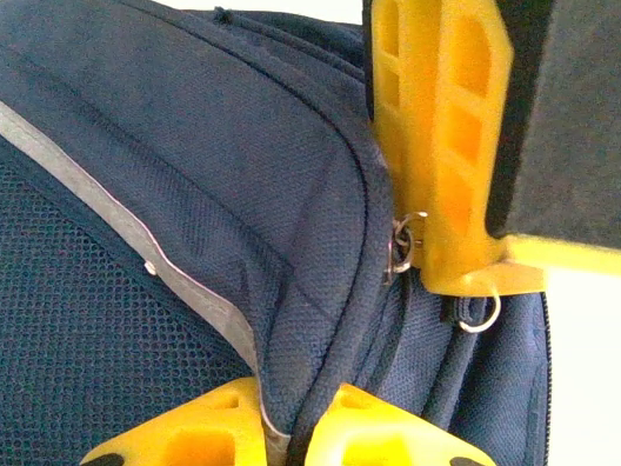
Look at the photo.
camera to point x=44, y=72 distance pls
134 mm
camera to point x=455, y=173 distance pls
80 mm
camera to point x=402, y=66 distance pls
91 mm
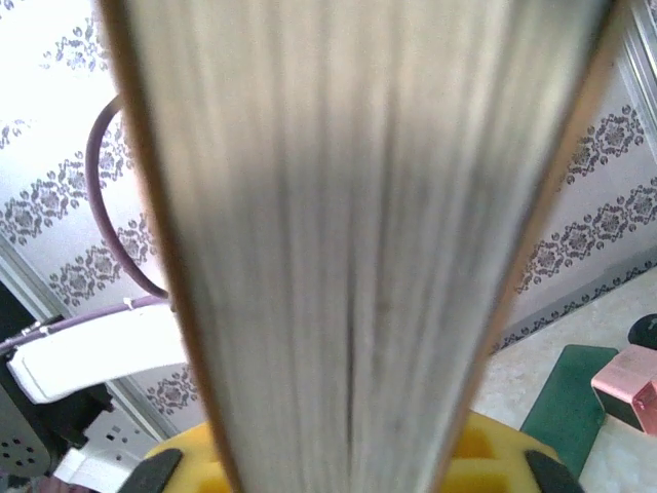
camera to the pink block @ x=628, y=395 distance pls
420 mm
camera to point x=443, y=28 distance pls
42 mm
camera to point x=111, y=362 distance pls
350 mm
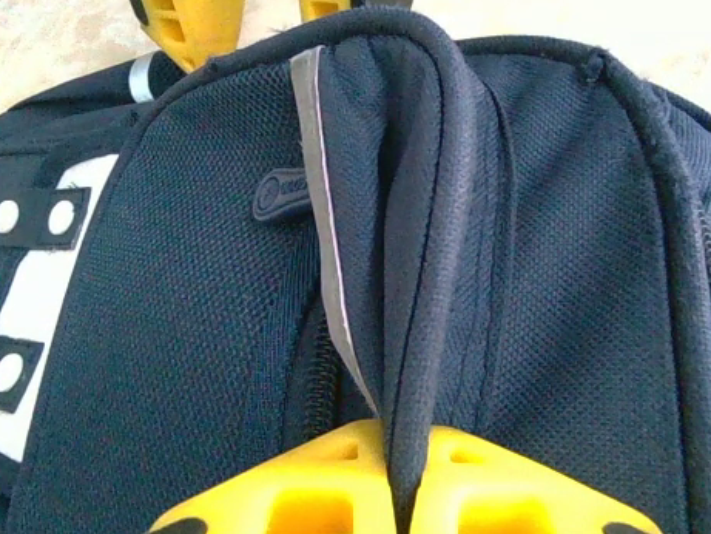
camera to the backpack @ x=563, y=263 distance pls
100 mm
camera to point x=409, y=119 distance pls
98 mm
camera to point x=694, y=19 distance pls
336 mm
